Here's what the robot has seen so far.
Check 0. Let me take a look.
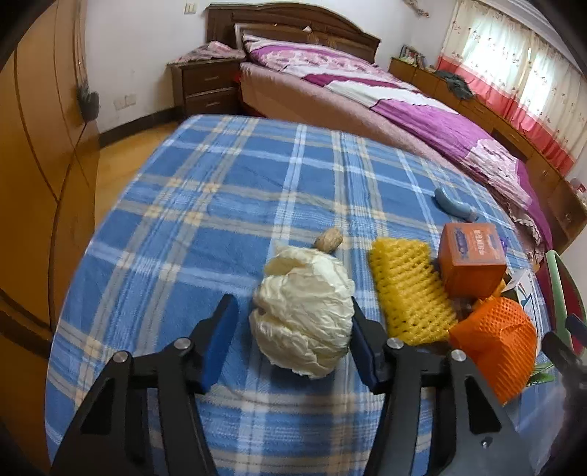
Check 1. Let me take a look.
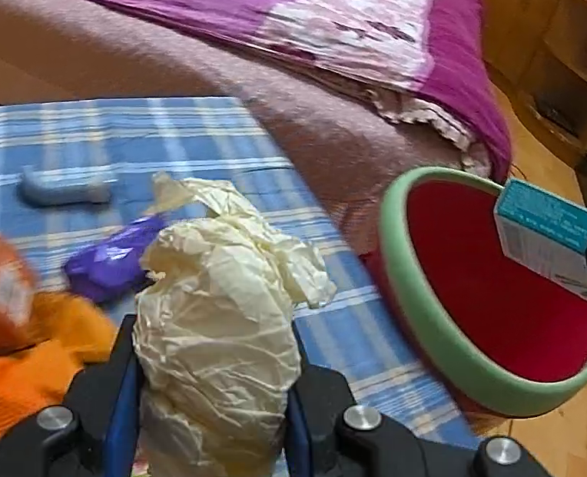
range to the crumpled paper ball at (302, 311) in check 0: 92 mm
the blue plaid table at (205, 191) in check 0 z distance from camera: 179 mm
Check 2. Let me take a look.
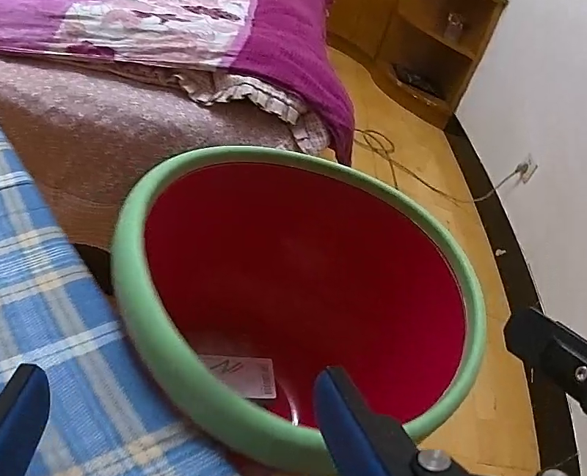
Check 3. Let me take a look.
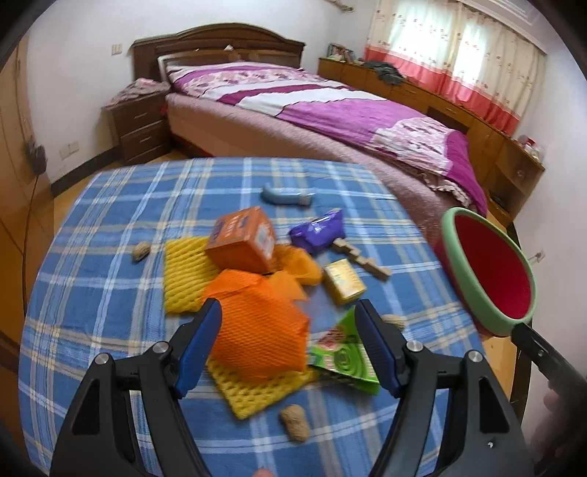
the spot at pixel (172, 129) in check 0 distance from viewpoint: 1352 mm
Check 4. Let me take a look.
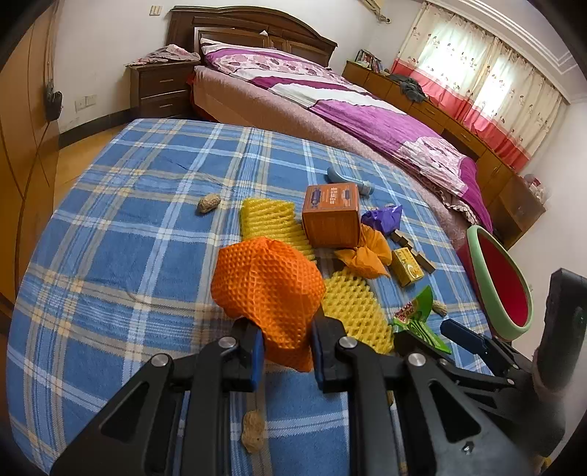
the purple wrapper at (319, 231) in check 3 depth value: 242 mm
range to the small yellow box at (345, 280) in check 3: 210 mm
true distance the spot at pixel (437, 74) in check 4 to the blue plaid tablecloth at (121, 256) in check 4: 3714 mm
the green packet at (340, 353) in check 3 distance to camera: 167 mm
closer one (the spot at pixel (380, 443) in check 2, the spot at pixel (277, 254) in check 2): the spot at pixel (380, 443) in check 2
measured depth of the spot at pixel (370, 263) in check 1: 368 mm
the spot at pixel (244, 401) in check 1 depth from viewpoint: 86 mm
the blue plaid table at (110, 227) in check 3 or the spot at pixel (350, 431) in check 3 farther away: the blue plaid table at (110, 227) in check 3
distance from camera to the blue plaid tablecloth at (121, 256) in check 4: 148 mm
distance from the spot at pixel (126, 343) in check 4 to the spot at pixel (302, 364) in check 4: 118 mm
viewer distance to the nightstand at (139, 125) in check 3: 1137 mm
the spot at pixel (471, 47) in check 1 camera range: 1029 mm
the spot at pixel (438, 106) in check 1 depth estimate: 710 mm
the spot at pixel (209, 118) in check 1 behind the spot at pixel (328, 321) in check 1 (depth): 126 mm
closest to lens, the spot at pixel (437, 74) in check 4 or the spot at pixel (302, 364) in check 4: the spot at pixel (302, 364) in check 4
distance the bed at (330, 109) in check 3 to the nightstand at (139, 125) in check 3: 1267 mm
